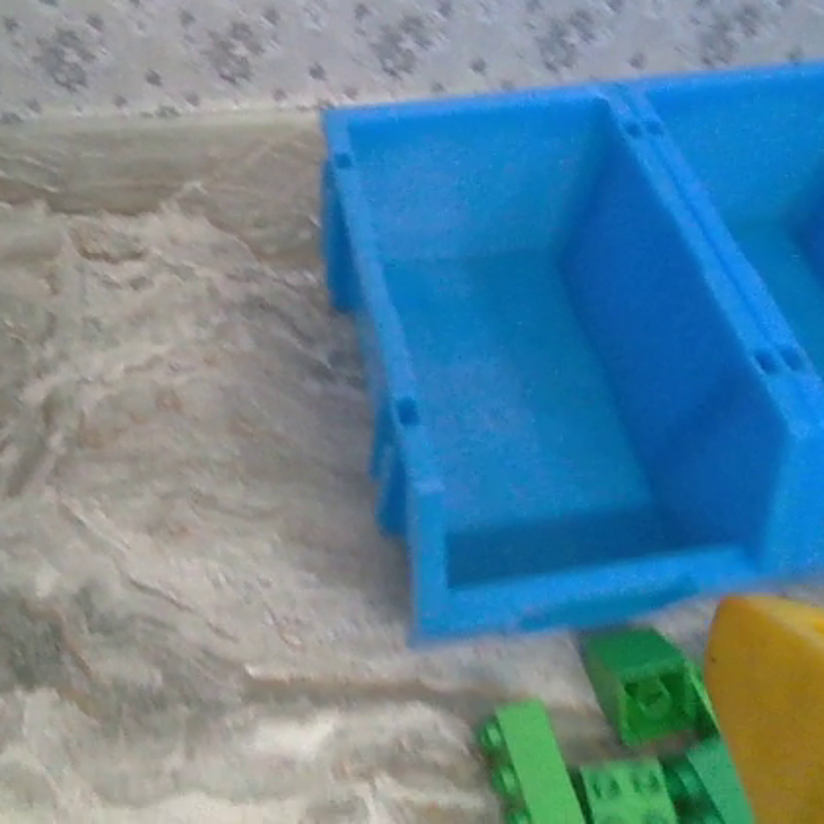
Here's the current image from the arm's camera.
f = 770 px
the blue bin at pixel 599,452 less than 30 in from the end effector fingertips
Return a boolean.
True
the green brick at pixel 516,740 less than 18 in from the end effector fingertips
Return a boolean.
True
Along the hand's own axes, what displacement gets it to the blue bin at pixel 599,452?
Right: 5.7 in; down: 5.6 in; forward: 10.5 in
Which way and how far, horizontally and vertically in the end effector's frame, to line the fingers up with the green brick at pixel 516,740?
Right: 3.1 in; down: 7.5 in
